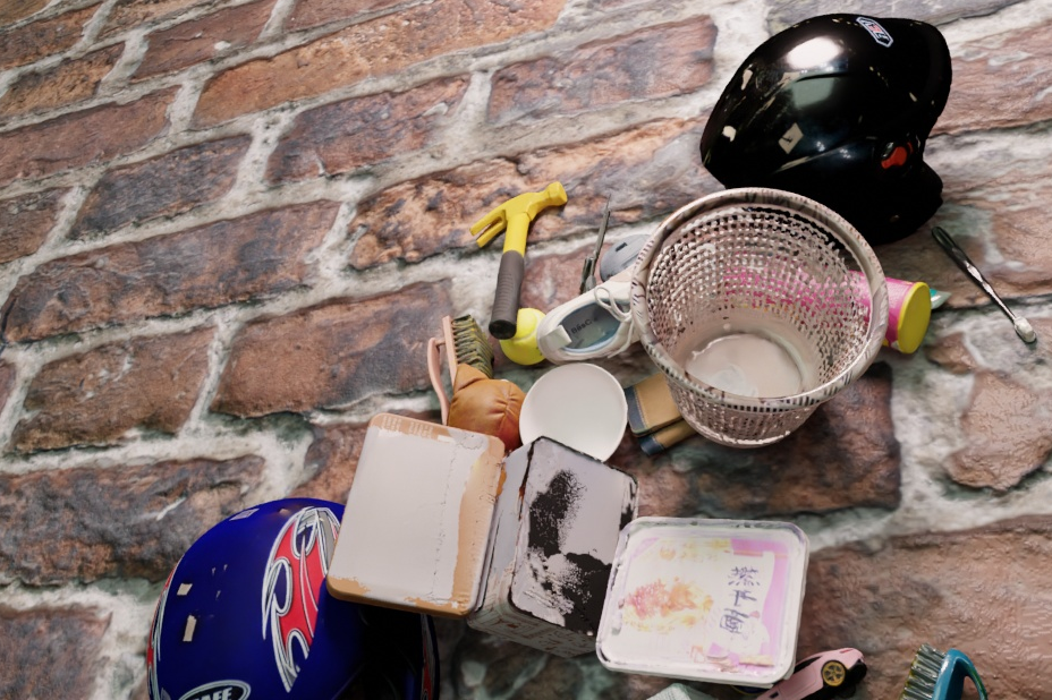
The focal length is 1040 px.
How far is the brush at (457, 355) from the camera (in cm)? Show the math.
Edges: (469, 314), (446, 424)
Actual size across the line of sight ≈ 13.2 cm
Size in the image = √((469 − 446)² + (424 − 314)²) = 112 px
Distance = focal length × actual size ÷ size in the image = 1040 × 13.2 ÷ 112 = 122.6 cm
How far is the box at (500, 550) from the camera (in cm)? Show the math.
Edges: (348, 493), (613, 562)
Actual size across the line of sight ≈ 25.3 cm
Size in the image = √((613 − 348)² + (562 − 493)²) = 274 px
Distance = focal length × actual size ÷ size in the image = 1040 × 25.3 ÷ 274 = 96.0 cm
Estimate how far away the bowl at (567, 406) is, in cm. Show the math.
Edges: (520, 413), (628, 413)
Actual size across the line of sight ≈ 11.4 cm
Size in the image = 628 − 520 = 108 px
Distance = focal length × actual size ÷ size in the image = 1040 × 11.4 ÷ 108 = 109.8 cm
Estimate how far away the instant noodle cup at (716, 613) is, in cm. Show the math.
Edges: (602, 606), (802, 606)
Actual size across the line of sight ≈ 16.9 cm
Size in the image = 802 − 602 = 200 px
Distance = focal length × actual size ÷ size in the image = 1040 × 16.9 ÷ 200 = 87.9 cm
